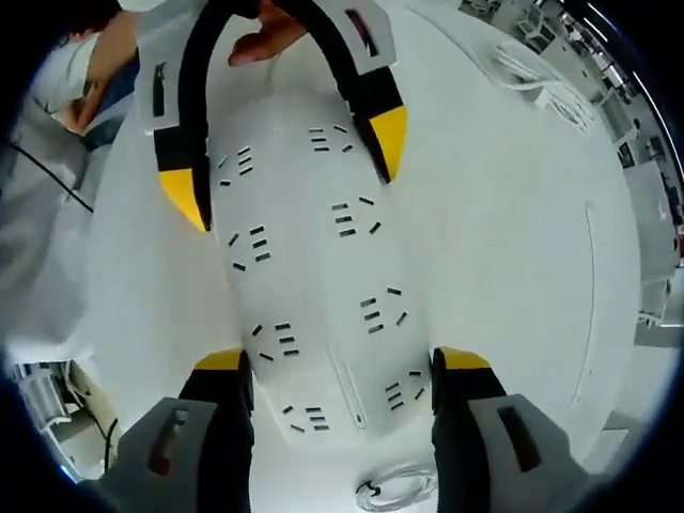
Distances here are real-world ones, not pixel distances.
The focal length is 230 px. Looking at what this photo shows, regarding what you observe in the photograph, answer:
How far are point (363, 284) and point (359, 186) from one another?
48 millimetres

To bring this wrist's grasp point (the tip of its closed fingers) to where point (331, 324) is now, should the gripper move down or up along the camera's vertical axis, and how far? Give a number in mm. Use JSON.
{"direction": "up", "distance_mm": 25}

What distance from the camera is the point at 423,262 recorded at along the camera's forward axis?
0.131 metres

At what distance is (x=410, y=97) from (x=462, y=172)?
7.4cm

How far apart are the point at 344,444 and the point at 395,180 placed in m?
0.159

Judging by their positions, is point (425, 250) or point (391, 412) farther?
point (425, 250)

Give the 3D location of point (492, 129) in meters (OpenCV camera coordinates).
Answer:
(0.135, -0.113, 0.147)

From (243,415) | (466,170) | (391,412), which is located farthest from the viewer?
(466,170)

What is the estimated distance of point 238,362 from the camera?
0.084 metres

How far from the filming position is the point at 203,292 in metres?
0.121

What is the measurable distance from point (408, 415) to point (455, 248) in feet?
0.344

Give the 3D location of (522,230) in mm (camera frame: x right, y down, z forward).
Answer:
(145, -20, 139)

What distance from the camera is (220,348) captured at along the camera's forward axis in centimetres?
11.8

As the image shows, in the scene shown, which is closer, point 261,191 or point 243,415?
point 243,415

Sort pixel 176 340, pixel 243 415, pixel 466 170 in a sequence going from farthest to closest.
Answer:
pixel 466 170
pixel 176 340
pixel 243 415

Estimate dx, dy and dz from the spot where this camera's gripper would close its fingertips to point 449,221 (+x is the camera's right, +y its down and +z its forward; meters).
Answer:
(0.058, -0.077, 0.007)

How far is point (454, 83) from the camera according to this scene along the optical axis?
15.1 cm

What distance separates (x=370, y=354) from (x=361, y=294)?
0.093 feet

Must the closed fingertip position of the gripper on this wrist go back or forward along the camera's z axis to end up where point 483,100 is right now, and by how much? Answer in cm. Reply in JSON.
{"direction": "forward", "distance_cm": 2.4}

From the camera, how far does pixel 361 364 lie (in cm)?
9.4

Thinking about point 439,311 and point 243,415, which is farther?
point 439,311

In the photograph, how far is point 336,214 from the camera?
0.103m

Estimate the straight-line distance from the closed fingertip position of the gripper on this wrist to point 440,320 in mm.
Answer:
52

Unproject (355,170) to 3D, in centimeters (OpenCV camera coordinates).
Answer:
(0.7, -4.3, 10.9)

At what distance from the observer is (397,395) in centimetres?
9.4

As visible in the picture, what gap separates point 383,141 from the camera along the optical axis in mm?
102

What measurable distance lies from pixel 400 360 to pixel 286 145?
12.1 centimetres
